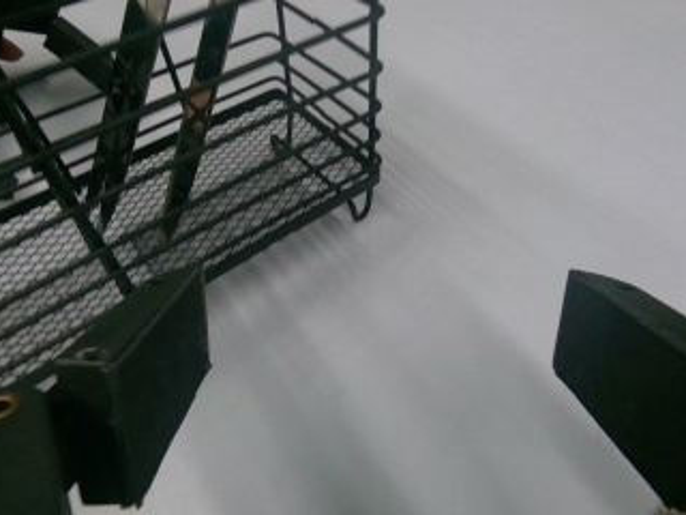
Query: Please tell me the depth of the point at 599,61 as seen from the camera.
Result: 0.281 m
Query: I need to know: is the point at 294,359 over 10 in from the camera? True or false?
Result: False
